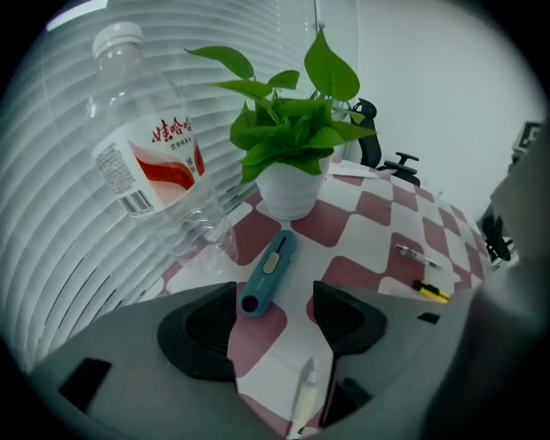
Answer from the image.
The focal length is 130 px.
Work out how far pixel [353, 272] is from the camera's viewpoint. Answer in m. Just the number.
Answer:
0.133
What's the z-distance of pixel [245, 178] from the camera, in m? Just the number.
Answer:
0.091
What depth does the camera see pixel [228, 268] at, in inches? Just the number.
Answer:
5.8
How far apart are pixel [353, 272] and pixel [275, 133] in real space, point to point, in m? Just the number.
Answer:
0.167
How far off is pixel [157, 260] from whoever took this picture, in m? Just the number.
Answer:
0.156
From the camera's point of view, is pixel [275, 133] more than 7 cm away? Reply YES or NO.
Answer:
YES.
